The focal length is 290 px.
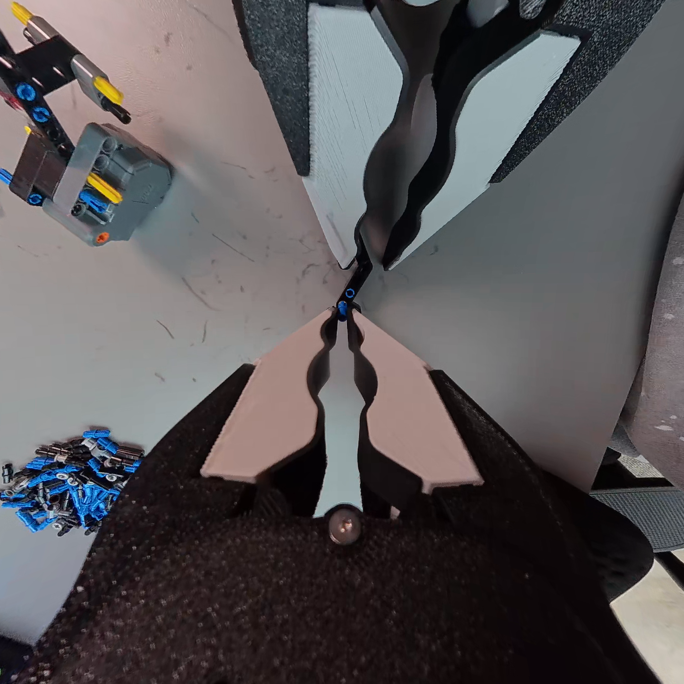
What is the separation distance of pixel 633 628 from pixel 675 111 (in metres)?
2.289

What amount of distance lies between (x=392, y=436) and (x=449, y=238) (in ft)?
0.422

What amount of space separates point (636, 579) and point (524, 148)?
1.083ft

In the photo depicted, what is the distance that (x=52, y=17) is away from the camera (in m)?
0.132

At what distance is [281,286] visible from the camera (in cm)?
17.2

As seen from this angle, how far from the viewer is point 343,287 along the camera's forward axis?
0.171 meters

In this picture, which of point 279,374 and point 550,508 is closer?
point 550,508

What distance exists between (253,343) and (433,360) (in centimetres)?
11.8

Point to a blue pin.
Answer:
(341, 310)

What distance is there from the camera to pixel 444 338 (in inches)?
7.13

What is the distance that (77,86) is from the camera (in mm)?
140

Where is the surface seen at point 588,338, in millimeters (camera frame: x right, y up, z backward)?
(153, 2, -178)

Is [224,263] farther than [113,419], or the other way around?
[113,419]

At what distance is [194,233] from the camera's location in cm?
16.3

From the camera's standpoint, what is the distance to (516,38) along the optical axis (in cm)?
7.0

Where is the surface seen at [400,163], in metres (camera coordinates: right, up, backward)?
(0.031, 0.092, -0.149)

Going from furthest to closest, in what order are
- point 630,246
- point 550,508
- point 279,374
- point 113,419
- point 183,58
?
point 113,419, point 630,246, point 183,58, point 279,374, point 550,508

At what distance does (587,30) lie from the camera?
0.225ft
